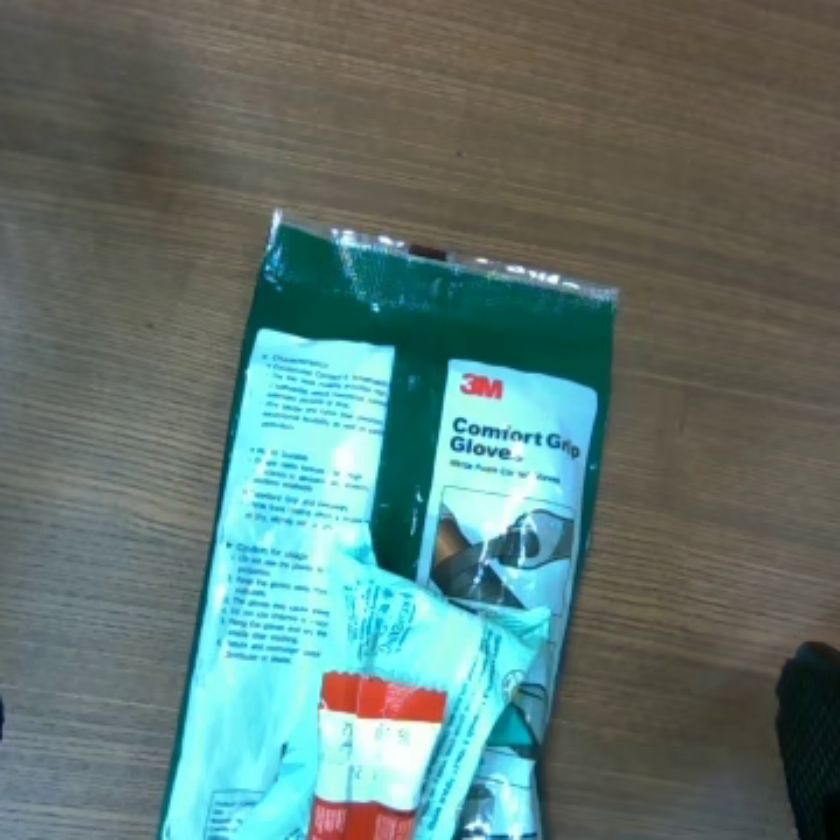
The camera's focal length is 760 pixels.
Prompt: gripper pushed 20 centimeters where it points... still short of the green glove package at (416, 439)?
[a] Yes
[b] No
Response: [b] No

Prompt: Does the extended centerline of the gripper come within 3.8 centimeters of the green glove package at (416, 439)?
[a] No
[b] Yes
Response: [a] No

